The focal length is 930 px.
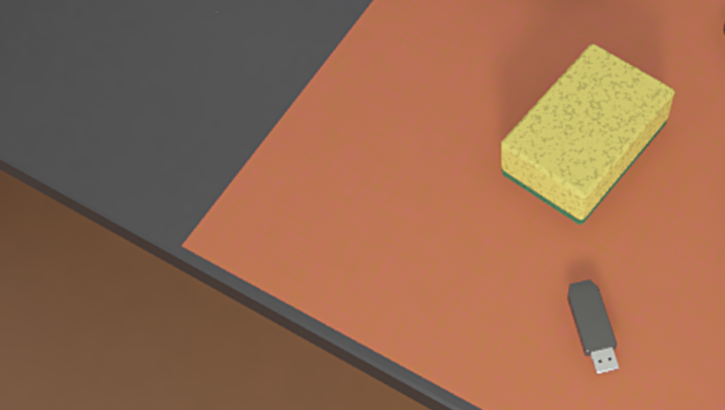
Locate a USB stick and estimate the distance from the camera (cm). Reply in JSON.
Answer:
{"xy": [593, 325], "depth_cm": 49.0}

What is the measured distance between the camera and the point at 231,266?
0.550m

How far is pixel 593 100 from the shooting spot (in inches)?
20.85

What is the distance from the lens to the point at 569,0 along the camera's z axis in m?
0.613

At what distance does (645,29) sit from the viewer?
23.32 inches

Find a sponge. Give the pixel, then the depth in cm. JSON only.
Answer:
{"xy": [586, 133], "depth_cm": 51.9}

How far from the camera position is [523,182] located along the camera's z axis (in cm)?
54.0

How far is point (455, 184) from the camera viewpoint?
1.823ft

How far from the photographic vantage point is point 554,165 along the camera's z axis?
51.2cm
